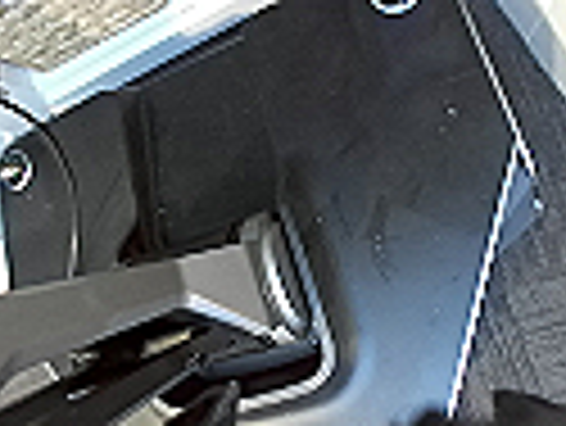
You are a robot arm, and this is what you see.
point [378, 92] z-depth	0.417m.
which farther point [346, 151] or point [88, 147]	Point [88, 147].
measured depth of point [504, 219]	0.368m.
